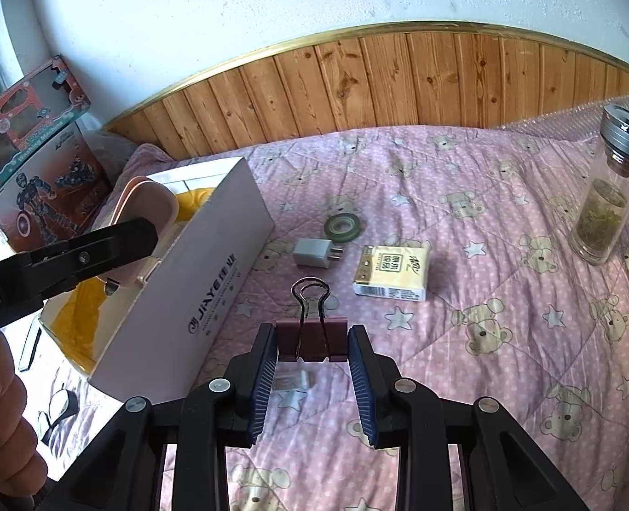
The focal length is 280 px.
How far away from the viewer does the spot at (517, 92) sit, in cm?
38.5
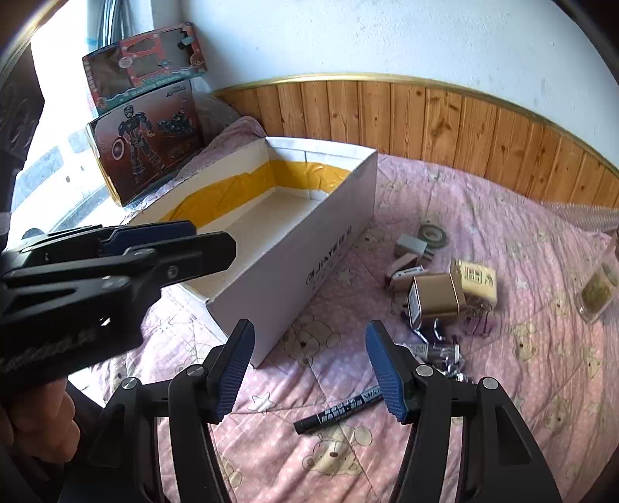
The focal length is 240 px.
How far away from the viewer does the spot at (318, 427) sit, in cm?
18.3
